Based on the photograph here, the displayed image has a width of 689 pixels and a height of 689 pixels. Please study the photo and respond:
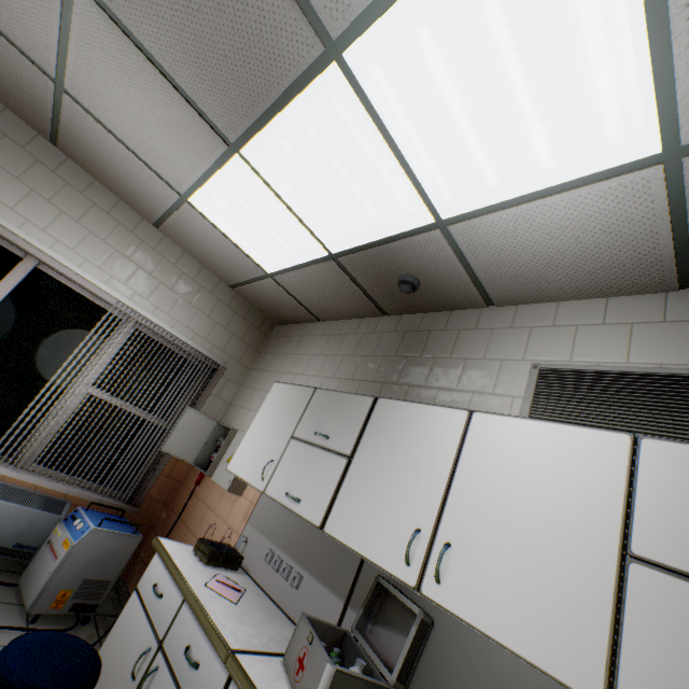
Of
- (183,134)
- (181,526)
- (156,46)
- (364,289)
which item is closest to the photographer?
(156,46)

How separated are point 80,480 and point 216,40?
11.9ft

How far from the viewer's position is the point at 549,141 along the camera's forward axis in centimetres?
144

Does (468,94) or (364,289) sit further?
(364,289)

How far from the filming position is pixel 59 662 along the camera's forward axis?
1.52 metres

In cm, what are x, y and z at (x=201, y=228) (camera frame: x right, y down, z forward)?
(-137, -111, 330)

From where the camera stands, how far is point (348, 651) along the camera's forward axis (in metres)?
1.62

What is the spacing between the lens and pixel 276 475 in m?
2.28

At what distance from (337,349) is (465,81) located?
2.40 m

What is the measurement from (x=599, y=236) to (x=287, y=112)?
1719mm

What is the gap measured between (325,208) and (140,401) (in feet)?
9.82

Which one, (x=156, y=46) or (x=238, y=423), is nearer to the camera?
(x=156, y=46)

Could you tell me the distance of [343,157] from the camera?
194 cm

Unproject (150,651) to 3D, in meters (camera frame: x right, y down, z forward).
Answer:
(-1.05, 1.67, 1.87)

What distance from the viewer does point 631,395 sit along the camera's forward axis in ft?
5.36

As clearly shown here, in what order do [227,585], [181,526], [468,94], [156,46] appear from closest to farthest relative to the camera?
[468,94]
[156,46]
[227,585]
[181,526]

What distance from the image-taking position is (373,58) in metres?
1.46

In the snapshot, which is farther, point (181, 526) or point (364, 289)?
point (181, 526)

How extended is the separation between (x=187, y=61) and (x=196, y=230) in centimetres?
171

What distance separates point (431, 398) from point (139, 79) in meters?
2.71

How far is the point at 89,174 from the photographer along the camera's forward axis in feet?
11.0

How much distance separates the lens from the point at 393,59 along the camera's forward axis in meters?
1.43

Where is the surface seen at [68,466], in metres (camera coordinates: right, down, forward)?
(-2.50, 1.10, 3.11)
